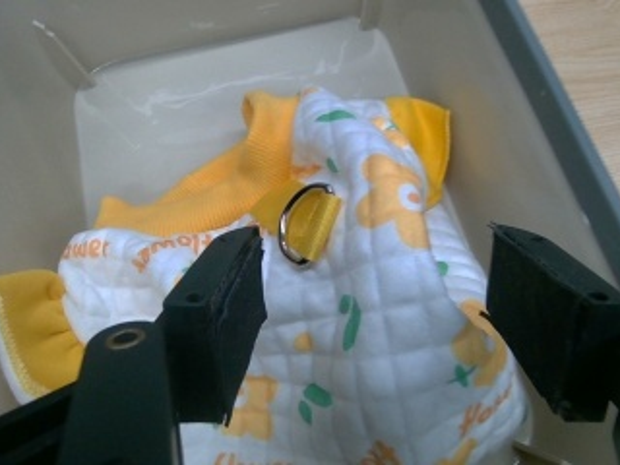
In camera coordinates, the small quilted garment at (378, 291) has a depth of 0.105 m.
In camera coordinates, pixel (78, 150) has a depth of 0.218 m.
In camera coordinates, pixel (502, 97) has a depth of 0.148 m.
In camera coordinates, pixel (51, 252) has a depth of 0.174 m.
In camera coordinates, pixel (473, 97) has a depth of 0.167 m.
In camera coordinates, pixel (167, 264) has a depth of 0.146 m.
